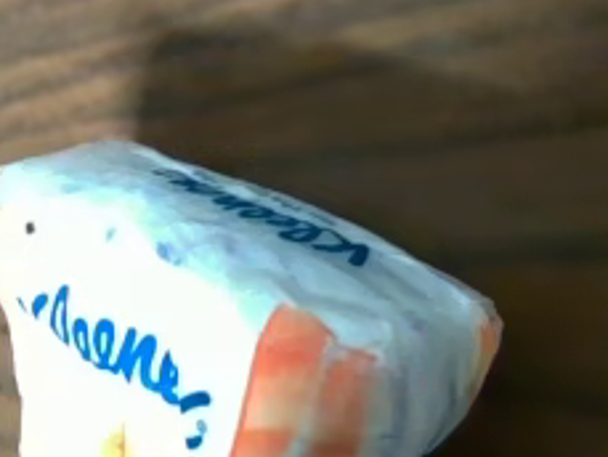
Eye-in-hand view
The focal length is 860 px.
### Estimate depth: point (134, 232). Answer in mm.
78 millimetres.

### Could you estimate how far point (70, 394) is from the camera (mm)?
83 millimetres.

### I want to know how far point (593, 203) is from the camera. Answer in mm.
82 millimetres.

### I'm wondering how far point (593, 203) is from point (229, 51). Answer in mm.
46 millimetres.

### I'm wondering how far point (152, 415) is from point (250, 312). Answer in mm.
13 millimetres.

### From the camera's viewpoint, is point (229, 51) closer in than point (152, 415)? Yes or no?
No.

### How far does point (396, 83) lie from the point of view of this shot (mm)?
92 millimetres.

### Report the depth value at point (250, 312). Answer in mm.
68 millimetres.

